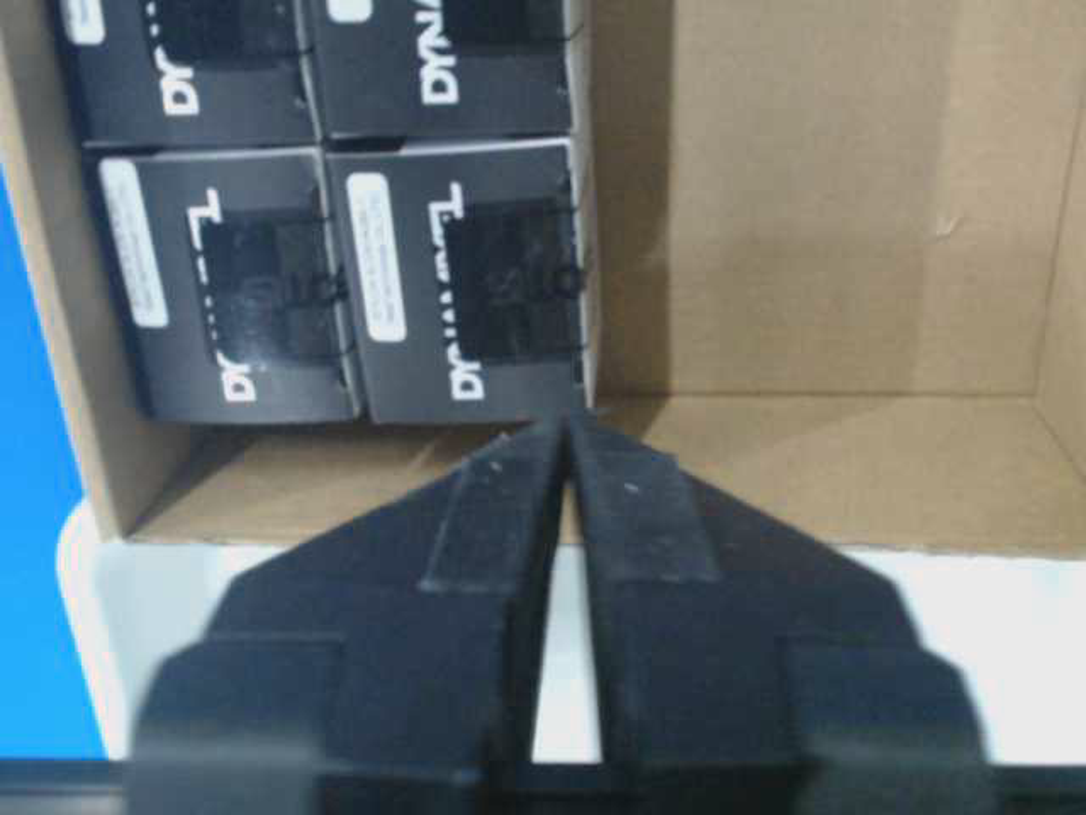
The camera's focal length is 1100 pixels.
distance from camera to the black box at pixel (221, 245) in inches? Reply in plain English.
Seen from the camera, the black box at pixel (221, 245) lies at a depth of 8.7 inches.
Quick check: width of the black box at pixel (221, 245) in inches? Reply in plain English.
The estimated width of the black box at pixel (221, 245) is 1.8 inches.
